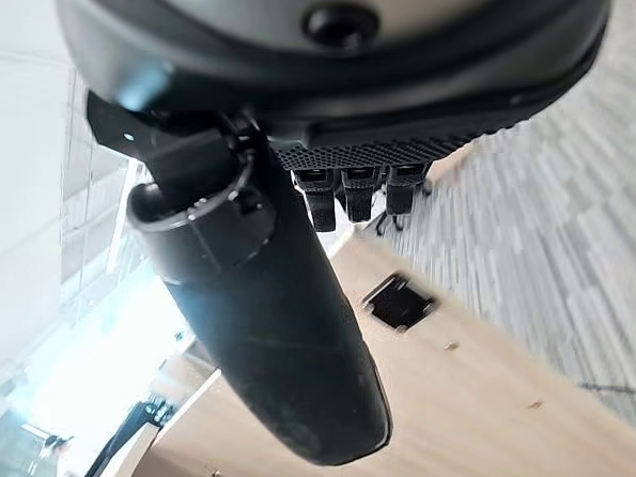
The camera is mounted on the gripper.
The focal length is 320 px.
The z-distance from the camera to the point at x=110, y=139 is 6.5 cm.
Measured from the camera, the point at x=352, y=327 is 7.5 cm away.
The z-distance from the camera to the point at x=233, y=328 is 6.5 cm.
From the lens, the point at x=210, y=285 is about 6.1 cm away.
